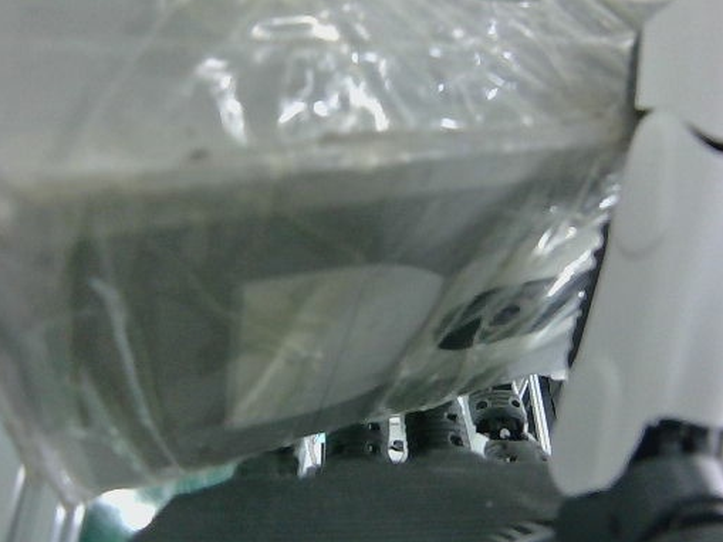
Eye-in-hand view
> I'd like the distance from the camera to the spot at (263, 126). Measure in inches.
5.5
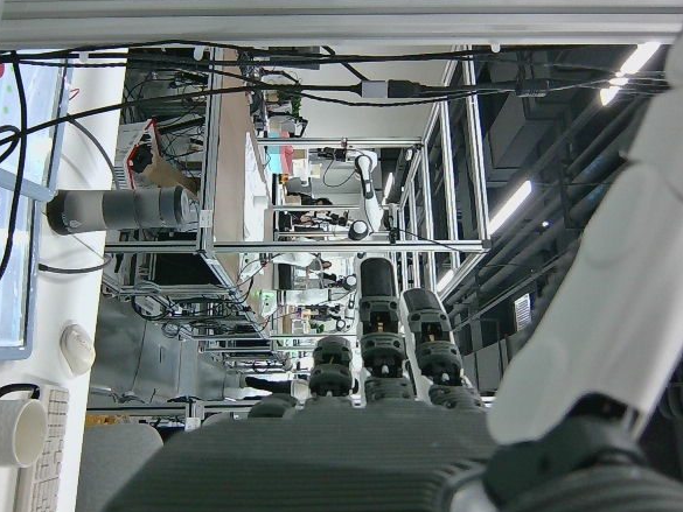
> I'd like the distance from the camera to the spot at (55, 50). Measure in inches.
20.4
